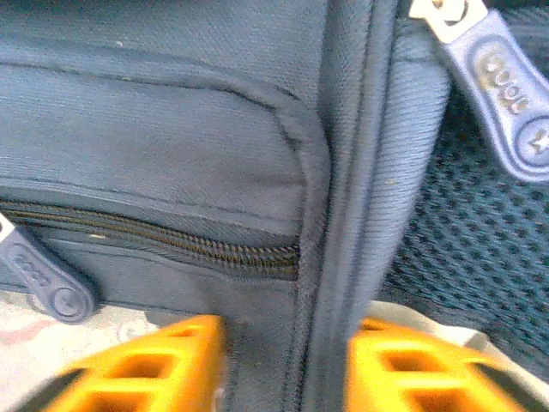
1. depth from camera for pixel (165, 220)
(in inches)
Roughly 3.4 in
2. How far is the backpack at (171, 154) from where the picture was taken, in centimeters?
Roughly 7.9 cm
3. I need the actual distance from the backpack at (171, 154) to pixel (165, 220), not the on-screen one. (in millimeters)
Roughly 17 mm
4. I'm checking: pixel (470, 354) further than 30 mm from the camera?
Yes
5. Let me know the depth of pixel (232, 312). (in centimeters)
Roughly 8.8 cm
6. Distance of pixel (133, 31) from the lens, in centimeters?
Roughly 7.2 cm
